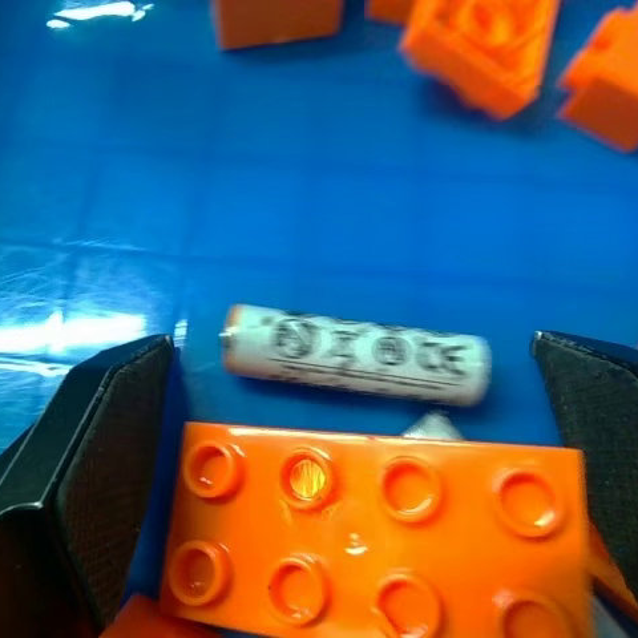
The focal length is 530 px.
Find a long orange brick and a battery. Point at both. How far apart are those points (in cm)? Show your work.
Long orange brick: at (378, 533), depth ~ 7.7 cm
Battery: at (355, 356), depth ~ 9.5 cm
Gap in the image plane ~ 2.5 cm
Depth gap = 9.5 - 7.7 = 1.8 cm
Straight-line distance = sqrt(gap in the image plane**2 + depth gap**2) = sqrt(2.5**2 + 1.8**2) = 3.1 cm
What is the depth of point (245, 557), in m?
0.080
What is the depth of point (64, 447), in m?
0.064
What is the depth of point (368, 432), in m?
0.100
